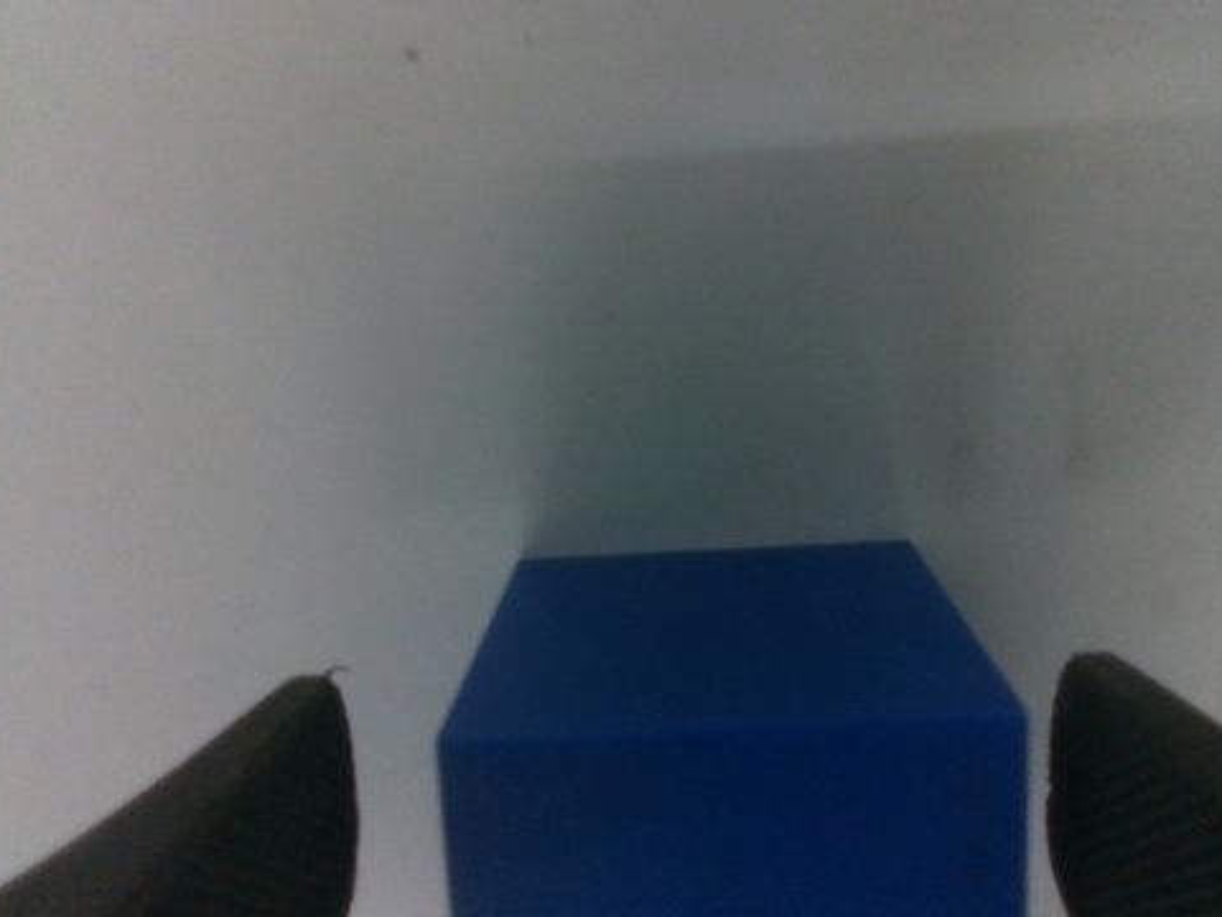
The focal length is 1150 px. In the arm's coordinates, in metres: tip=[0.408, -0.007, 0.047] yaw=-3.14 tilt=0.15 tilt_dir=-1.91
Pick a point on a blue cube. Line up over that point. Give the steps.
Blue cube: at (731, 734)
Spot straight below the gripper: (699, 759)
Error right in the picture ≈ 0.002 m
Error up in the picture ≈ 0.009 m
Picture right, in the arm's axes = (cos(yaw), sin(yaw)) = (cos(-3.14), sin(-3.14)) = (-1.000, -0.002)
Picture up, in the arm's axes = (-sin(yaw), cos(yaw)) = (0.002, -1.000)
Move = error right * picture right + error up * picture up = 0.002 * (-1.000, -0.002) + 0.009 * (0.002, -1.000) = (-0.002, -0.009) m
Goal = tip + move = (0.408, -0.007) + (-0.002, -0.009) = (0.406, -0.016) m
Distance to move = sqrt((-0.002)^2 + (-0.009)^2) = 0.009 m
Lined up to begin with (within 0.02 m)? 0.009 < 0.02, so yes
